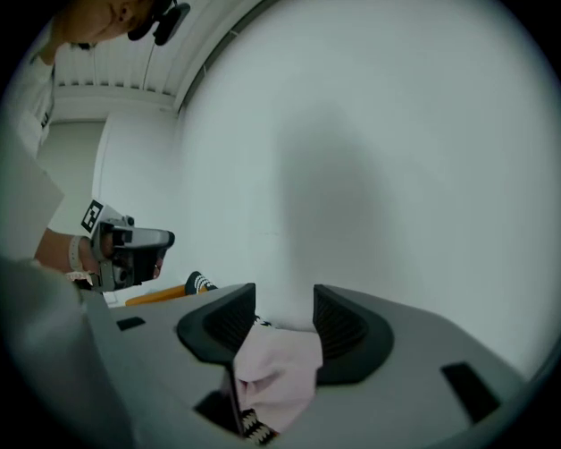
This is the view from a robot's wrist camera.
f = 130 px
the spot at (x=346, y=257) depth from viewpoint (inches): 10.4
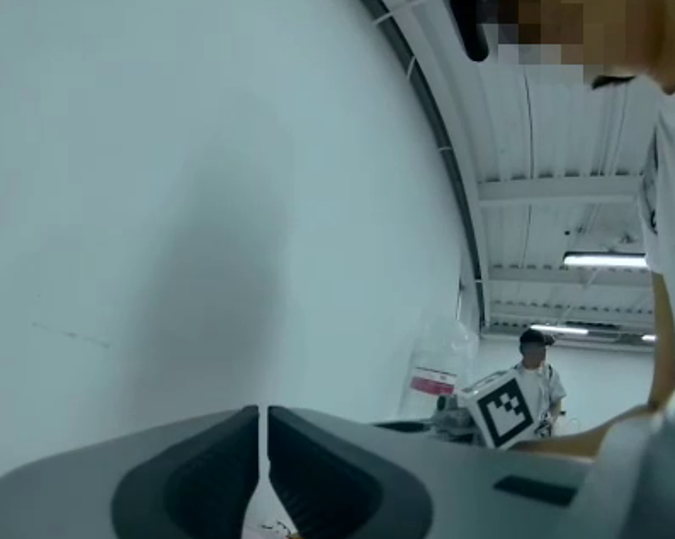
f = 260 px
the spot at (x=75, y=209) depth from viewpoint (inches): 7.3
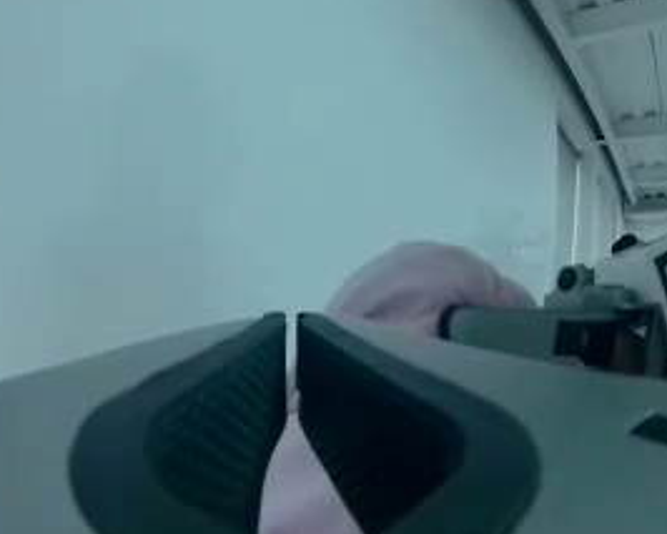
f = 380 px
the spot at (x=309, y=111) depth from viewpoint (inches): 29.9
